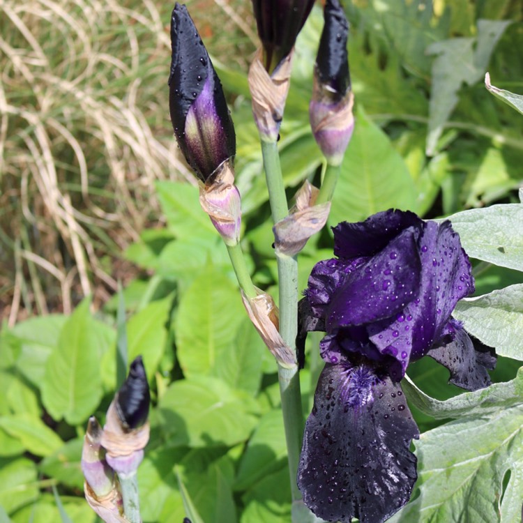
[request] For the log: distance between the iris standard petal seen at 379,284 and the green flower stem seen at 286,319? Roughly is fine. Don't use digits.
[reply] Forty millimetres.
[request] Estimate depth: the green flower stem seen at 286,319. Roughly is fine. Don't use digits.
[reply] Three hundred sixty-two millimetres.
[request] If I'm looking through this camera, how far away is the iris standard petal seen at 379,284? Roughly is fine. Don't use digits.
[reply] Three hundred forty-six millimetres.
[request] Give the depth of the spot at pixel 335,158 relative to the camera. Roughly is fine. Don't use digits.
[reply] Three hundred forty-three millimetres.
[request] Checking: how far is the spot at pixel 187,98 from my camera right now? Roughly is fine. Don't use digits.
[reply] Three hundred forty-two millimetres.
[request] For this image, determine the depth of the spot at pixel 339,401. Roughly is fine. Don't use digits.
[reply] Three hundred sixty millimetres.
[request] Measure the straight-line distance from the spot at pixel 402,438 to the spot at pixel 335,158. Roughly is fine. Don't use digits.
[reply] One hundred eight millimetres.
